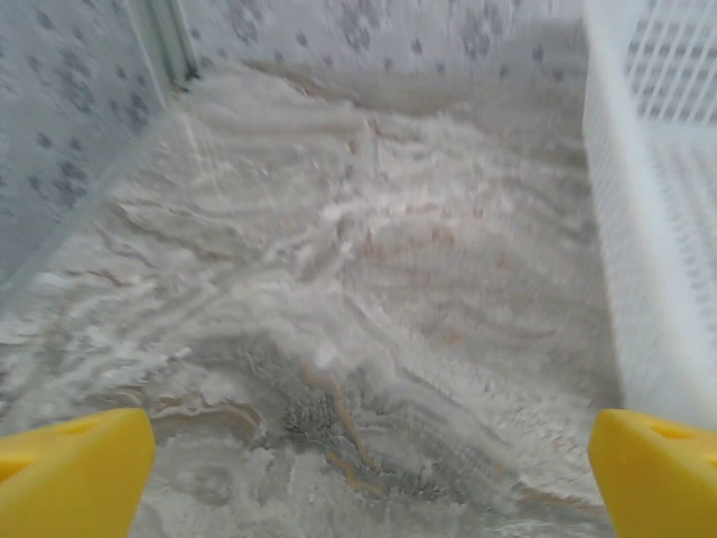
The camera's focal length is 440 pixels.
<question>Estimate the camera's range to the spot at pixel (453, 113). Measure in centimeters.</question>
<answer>~37.3 centimeters</answer>
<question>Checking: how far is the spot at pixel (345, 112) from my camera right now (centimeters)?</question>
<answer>~37.6 centimeters</answer>
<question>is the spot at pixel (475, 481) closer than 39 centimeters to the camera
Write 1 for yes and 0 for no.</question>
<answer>1</answer>
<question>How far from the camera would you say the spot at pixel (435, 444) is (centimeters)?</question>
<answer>~19.3 centimeters</answer>
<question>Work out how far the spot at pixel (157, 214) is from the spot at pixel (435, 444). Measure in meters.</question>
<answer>~0.227 meters</answer>
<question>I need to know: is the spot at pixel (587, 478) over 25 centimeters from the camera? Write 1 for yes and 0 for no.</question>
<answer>0</answer>
